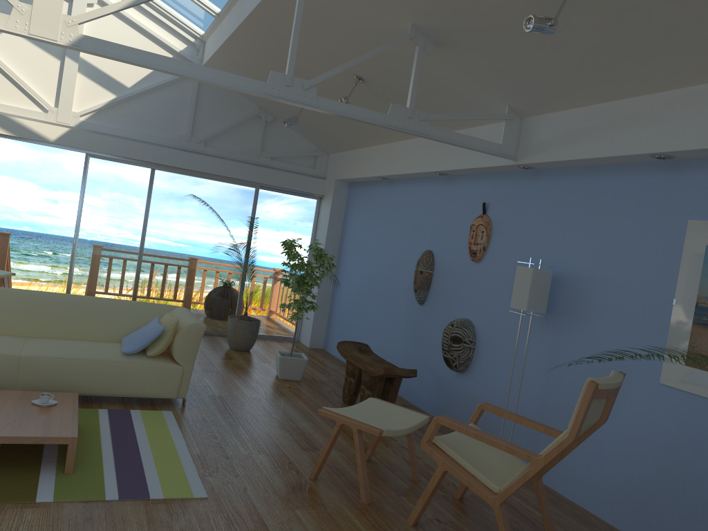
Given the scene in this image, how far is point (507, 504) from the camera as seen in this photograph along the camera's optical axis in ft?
12.3

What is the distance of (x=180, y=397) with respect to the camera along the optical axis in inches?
182

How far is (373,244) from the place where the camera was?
7.08 meters

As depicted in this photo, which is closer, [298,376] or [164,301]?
[298,376]

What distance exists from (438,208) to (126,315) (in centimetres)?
298

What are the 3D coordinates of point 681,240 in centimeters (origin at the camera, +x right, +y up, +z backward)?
(186, 14, -349)

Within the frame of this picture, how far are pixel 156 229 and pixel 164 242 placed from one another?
0.60 feet

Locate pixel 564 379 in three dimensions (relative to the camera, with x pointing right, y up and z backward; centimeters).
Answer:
(143, -78, -415)

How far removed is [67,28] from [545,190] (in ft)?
10.9

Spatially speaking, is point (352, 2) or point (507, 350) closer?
point (352, 2)

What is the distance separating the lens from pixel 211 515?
300 cm

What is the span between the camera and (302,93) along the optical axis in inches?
153

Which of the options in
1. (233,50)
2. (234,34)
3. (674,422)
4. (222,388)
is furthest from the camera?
(233,50)

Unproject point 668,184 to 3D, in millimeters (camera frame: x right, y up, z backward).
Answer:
(1853, 475, -3615)

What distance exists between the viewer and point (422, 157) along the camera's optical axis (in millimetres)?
5908

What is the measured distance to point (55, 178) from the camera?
12816 millimetres

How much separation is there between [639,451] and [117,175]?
610 cm

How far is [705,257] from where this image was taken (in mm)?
3334

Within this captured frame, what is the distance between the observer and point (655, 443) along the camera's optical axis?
11.4 ft

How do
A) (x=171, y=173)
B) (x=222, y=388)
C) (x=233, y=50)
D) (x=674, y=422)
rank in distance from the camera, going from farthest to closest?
1. (x=171, y=173)
2. (x=233, y=50)
3. (x=222, y=388)
4. (x=674, y=422)

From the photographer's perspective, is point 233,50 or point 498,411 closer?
point 498,411

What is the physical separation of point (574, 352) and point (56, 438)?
3.17 metres

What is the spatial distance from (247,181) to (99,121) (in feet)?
6.01
